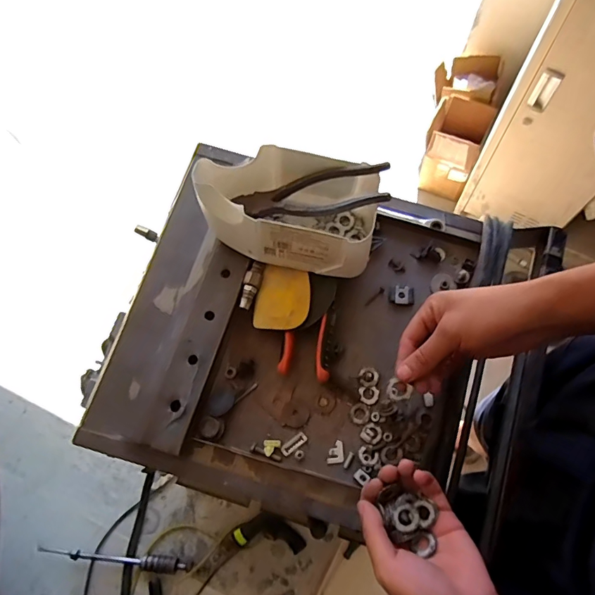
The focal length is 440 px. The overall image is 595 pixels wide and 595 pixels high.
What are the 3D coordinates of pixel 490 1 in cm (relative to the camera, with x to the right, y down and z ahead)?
(59.7, -88.9, 140.0)

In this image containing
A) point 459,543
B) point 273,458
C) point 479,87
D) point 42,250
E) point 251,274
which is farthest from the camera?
point 42,250

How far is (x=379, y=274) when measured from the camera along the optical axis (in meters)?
0.507

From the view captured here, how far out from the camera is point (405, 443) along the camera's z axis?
437 mm

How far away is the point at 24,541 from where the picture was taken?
125.7 centimetres

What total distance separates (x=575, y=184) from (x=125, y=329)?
1207mm

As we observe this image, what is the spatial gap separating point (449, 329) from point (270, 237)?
19.2 cm

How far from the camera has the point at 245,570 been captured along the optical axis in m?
1.181

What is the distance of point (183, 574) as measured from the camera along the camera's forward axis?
1.187 meters

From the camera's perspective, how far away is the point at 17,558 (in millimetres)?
1244

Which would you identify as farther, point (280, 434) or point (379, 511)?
point (280, 434)

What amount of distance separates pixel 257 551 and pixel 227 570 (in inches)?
3.83

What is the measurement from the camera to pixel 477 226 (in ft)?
1.740

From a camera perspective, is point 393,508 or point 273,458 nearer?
point 393,508

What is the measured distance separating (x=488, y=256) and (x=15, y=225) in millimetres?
2238

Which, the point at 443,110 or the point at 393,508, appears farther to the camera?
the point at 443,110

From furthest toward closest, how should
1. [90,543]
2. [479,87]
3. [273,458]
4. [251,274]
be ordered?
[479,87], [90,543], [251,274], [273,458]

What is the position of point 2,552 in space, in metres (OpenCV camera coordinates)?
(-0.832, 0.731, 1.244)

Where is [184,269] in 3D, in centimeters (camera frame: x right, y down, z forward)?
(-12.9, -2.9, 53.4)

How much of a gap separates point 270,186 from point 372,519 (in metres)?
0.339

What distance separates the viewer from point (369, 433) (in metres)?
0.448

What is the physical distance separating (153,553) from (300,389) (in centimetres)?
106.7

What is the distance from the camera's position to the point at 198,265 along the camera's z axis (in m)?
0.519
